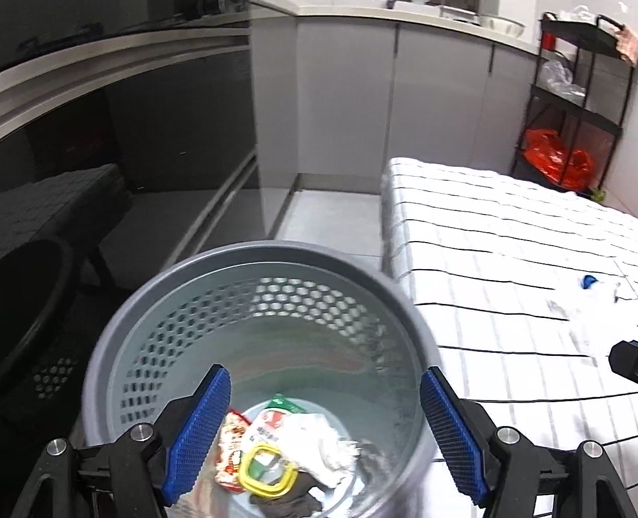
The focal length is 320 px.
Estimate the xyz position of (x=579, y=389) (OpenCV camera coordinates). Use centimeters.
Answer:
(23.0, 10.8, 19.2)

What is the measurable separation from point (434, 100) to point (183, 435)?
1.238 meters

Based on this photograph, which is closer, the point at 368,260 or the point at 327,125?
the point at 368,260

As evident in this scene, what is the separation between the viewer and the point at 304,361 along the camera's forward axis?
37.2 centimetres

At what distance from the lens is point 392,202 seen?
435 mm

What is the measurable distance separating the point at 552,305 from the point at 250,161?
0.662 metres

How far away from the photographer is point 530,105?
912 millimetres

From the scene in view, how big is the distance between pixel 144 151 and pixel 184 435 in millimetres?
354

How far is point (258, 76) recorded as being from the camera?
0.664m

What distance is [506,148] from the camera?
3.503 feet

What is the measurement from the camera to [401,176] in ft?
1.591

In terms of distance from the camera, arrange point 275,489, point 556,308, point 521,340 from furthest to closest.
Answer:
point 275,489, point 556,308, point 521,340

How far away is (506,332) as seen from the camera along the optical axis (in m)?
0.246

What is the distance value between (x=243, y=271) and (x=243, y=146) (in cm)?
43.6

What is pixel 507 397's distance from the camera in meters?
0.196

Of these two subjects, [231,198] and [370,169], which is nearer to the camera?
[231,198]

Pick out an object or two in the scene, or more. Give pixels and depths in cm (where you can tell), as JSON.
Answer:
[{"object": "orange bag", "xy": [555, 158], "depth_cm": 78.4}, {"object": "black rack", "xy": [575, 106]}, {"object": "green-and-white carton", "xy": [273, 415], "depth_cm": 38.8}, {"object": "checked cloth", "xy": [507, 272], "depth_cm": 31.0}, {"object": "dark scrap", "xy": [288, 503], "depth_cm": 28.3}, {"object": "grey perforated bin", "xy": [128, 355], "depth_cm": 22.8}]

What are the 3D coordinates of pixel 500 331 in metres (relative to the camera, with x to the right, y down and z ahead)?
(0.163, 0.062, 0.247)
